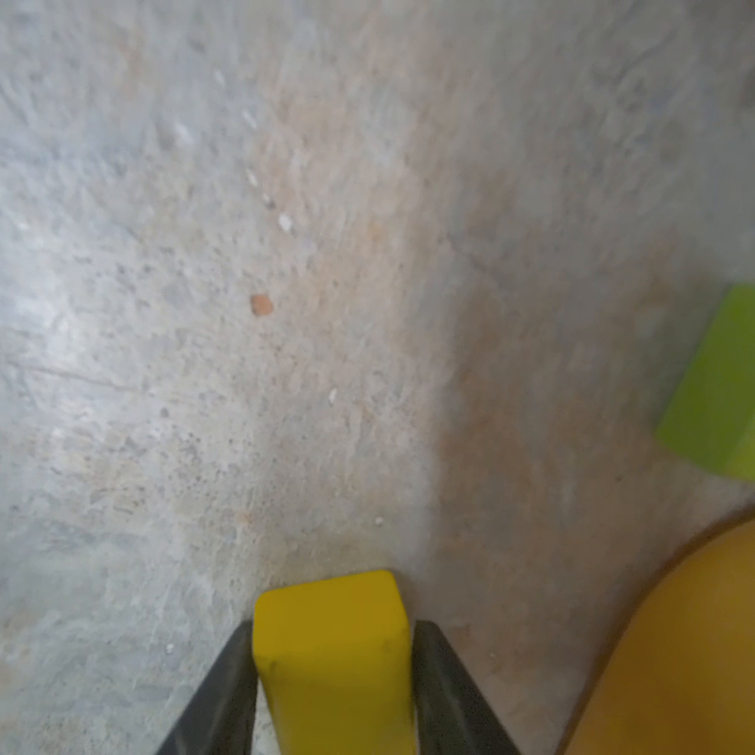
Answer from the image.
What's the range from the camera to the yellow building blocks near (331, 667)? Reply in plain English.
3.2 inches, roughly.
